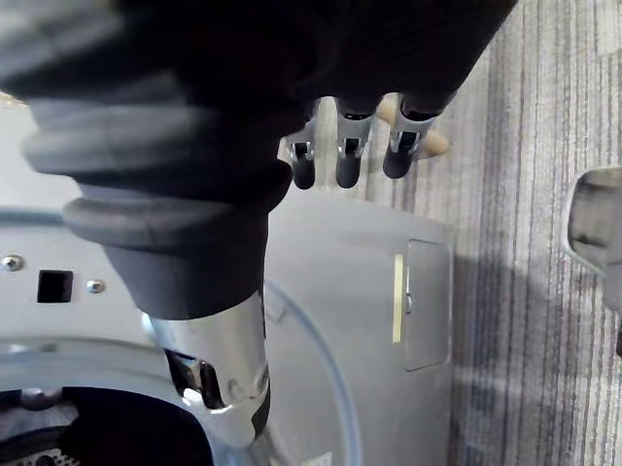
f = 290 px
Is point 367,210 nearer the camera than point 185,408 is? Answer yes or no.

No.

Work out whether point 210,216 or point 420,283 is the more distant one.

Point 420,283.

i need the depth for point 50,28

Around 0.032 metres.

